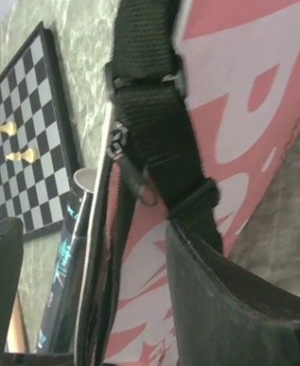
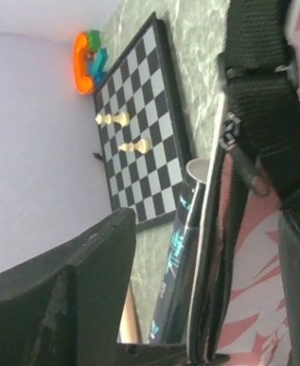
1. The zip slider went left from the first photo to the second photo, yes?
no
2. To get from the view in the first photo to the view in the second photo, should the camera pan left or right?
left
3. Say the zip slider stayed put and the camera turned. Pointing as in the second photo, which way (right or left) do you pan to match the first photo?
right
